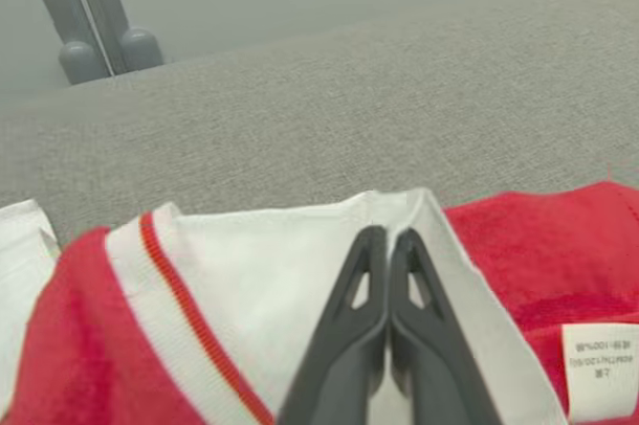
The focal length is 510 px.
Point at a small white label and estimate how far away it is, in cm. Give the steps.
Position in the image: (603, 345)
Edges: (602, 323), (602, 419)
Size in pixels = 419 - 323 = 96 px
Physical size ≈ 3.0 cm
Depth = focal length · physical size / size in pixels = 510 · 3.0 / 96 = 15.9 cm
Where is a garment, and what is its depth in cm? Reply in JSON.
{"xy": [612, 267], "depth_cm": 18.2}
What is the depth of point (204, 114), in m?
0.305
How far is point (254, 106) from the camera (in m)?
0.311
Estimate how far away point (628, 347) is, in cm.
16.4
